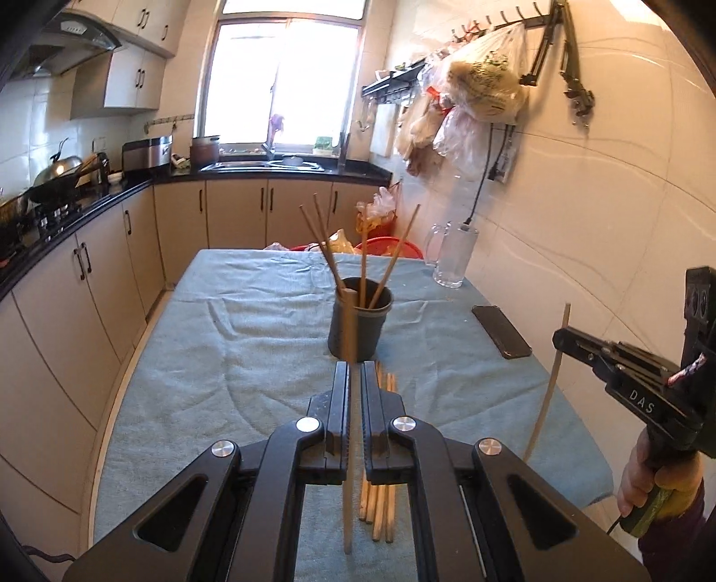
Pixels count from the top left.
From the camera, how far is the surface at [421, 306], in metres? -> 0.556 metres
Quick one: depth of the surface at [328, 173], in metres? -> 1.430 metres
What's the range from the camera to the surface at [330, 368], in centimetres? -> 37.9 centimetres
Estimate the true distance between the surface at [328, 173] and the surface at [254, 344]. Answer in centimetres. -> 129.2 centimetres
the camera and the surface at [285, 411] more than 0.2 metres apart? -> Yes
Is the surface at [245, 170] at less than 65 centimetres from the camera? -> No
